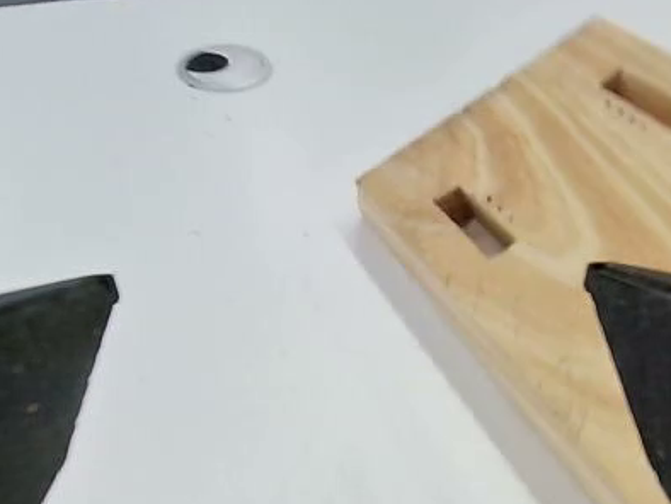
For this image, is the camera closer to pixel x=545, y=373 or not, when compared with pixel x=428, y=189? True or false?
true
Give me the depth of pixel x=430, y=360. [centimeters] Just the number.
19.3
What's the distance from my viewpoint to pixel x=303, y=499 (centimeters)? Just the number.
15.8
the camera and pixel x=453, y=142 less than 32 cm apart? True or false?
true
What's the z-distance of pixel x=436, y=252 from the camera (centimeters)? Just the number.
20.5
